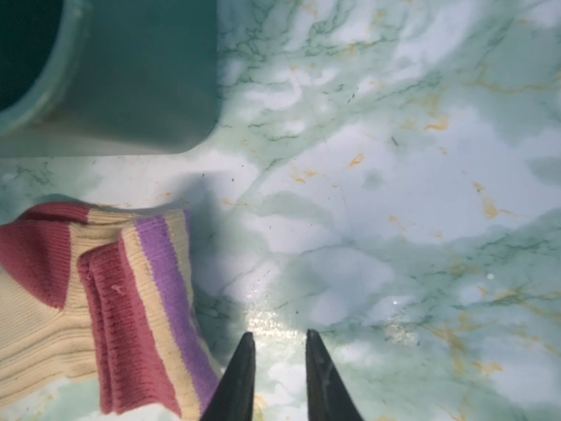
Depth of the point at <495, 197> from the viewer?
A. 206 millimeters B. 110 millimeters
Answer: B.
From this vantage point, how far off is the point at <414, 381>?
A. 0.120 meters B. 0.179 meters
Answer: A.
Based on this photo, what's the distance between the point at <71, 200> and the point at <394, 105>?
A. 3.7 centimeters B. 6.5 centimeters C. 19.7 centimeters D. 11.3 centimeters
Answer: C.
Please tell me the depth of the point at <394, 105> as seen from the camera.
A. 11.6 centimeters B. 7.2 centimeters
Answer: A.
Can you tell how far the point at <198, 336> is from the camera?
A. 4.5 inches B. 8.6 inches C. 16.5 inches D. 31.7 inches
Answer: A.
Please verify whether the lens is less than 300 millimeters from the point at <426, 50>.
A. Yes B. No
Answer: A.
